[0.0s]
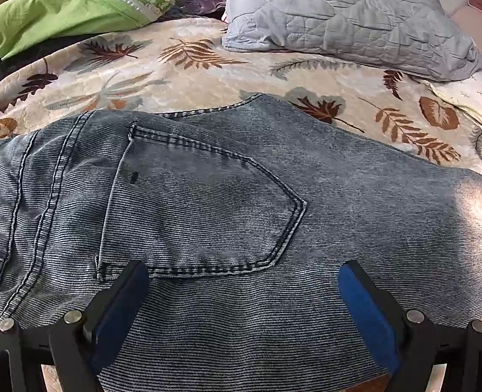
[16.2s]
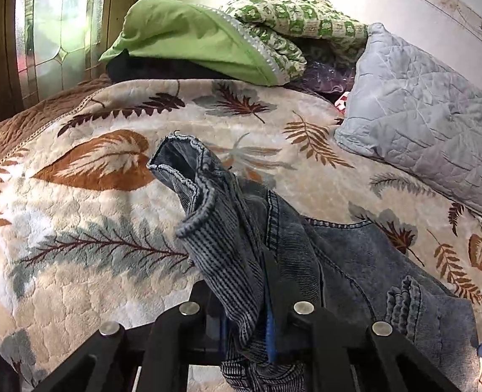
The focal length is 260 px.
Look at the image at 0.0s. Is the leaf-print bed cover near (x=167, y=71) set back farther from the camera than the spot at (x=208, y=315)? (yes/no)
yes
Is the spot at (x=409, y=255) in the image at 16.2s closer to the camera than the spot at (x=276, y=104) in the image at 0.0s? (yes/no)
no
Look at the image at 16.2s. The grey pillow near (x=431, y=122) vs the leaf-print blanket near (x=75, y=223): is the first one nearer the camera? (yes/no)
no
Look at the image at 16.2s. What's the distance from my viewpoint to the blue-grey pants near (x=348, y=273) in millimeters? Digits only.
257
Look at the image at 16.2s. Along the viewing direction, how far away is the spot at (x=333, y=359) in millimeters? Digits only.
55
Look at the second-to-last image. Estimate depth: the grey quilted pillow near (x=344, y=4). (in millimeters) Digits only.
378
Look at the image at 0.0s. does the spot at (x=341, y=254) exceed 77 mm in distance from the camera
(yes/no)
yes
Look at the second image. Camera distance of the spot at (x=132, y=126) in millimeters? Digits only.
358
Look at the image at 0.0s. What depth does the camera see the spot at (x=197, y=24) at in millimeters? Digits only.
486
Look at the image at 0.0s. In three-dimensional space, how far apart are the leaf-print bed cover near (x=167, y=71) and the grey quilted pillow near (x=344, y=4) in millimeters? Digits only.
372
